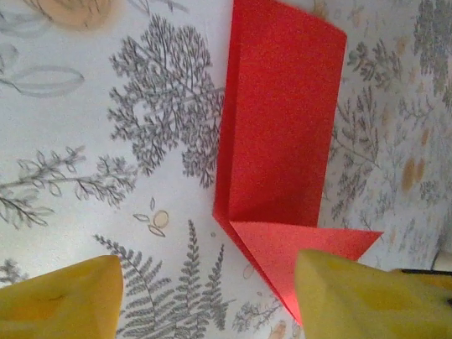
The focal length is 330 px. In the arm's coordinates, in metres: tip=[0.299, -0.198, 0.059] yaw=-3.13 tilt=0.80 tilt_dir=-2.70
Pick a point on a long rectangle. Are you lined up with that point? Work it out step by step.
Long rectangle: pixel (284, 105)
Where the gripper would land if lowered straight down: (130, 226)
Error right in the picture ≈ 0.091 m
Error up in the picture ≈ 0.044 m
Picture right, in the arm's axes = (cos(yaw), sin(yaw)) = (cos(-3.13), sin(-3.13)) = (-1.000, -0.012)
Picture up, in the arm's axes = (-sin(yaw), cos(yaw)) = (0.012, -1.000)
Move = error right × picture right + error up × picture up = 0.091 × (-1.000, -0.012) + 0.044 × (0.012, -1.000) = (-0.090, -0.045) m
Goal = tip + move = (0.299, -0.198) + (-0.090, -0.045) = (0.209, -0.243) m
Distance to move = √((-0.090)² + (-0.045)²) = 0.101 m
Lined up (within 0.02 m)? 0.101 ≥ 0.02, so no
